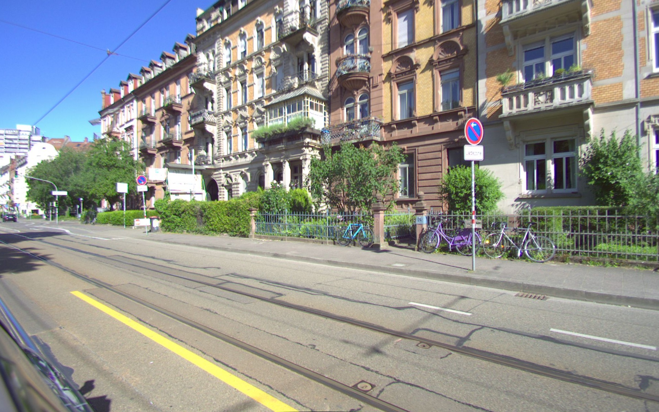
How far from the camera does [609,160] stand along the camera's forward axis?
1163 centimetres

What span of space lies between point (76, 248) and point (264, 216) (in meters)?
8.17

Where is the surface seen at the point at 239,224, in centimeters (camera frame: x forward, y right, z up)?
(1744, -435, -97)

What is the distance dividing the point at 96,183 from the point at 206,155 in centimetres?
1239

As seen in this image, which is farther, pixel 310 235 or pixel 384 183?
pixel 310 235

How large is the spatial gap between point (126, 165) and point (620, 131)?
1623 inches

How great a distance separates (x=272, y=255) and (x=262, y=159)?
596 inches

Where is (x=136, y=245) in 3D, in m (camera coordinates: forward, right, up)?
(16.32, -8.95, -1.90)

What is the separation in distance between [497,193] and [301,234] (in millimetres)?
7706

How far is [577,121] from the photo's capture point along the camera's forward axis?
1305 centimetres

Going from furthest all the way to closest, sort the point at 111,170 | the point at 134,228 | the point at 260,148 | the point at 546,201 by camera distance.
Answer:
the point at 111,170 → the point at 134,228 → the point at 260,148 → the point at 546,201

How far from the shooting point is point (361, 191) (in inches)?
516

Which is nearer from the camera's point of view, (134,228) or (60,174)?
(134,228)

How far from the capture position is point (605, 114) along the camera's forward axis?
12.5m

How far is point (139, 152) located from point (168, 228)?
69.5 ft

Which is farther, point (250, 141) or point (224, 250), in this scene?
point (250, 141)

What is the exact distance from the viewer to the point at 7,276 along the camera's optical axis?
8037 millimetres

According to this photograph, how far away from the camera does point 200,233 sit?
20069mm

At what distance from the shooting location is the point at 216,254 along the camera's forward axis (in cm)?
1289

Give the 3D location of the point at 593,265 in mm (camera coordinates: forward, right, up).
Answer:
(7837, 6154, -1343)

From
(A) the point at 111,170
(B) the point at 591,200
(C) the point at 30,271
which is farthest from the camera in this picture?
(A) the point at 111,170

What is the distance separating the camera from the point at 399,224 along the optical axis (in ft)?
44.2

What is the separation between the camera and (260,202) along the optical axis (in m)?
17.0
